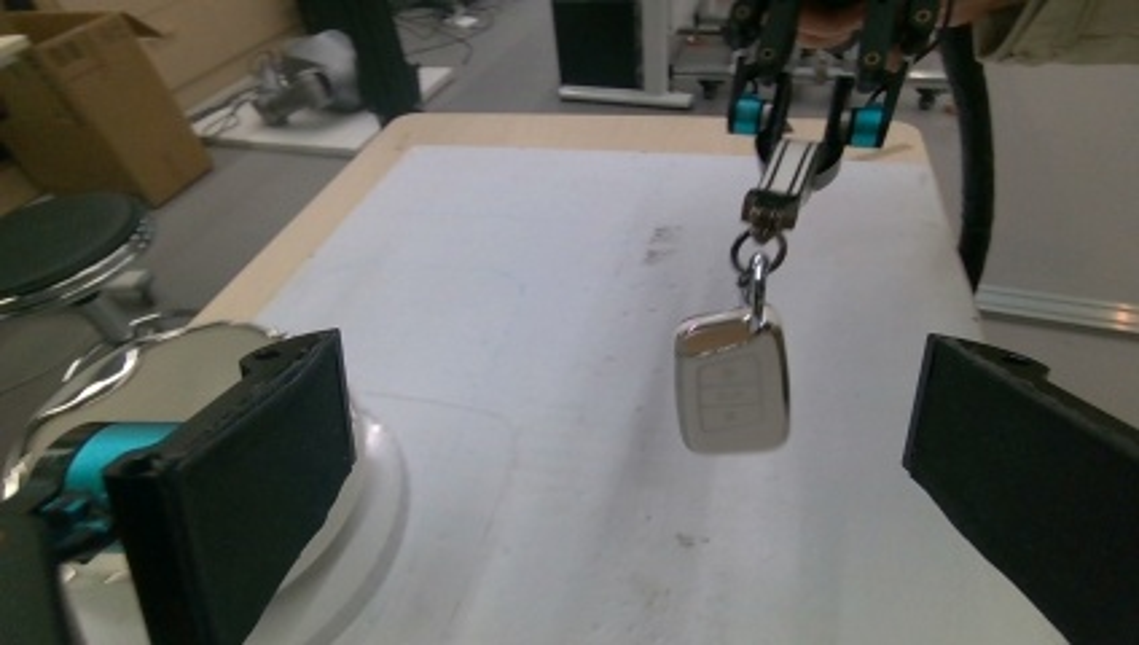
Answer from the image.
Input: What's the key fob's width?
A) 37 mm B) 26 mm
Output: A)
